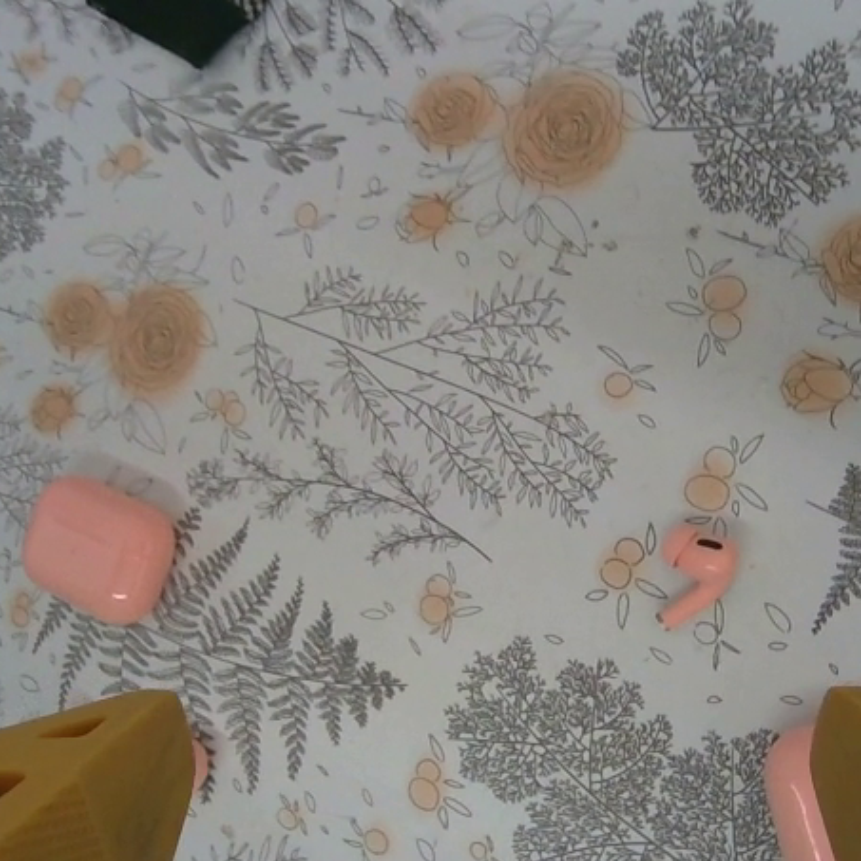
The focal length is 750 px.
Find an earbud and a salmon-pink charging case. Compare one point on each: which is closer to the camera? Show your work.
Earbud: at (700, 555), depth ≈ 21.2 cm
Salmon-pink charging case: at (97, 546), depth ≈ 26.6 cm
Comparison: 21.2 < 26.6
Closer: earbud
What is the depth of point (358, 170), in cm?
27.0
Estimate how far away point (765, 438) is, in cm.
22.2
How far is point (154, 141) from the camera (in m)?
0.30
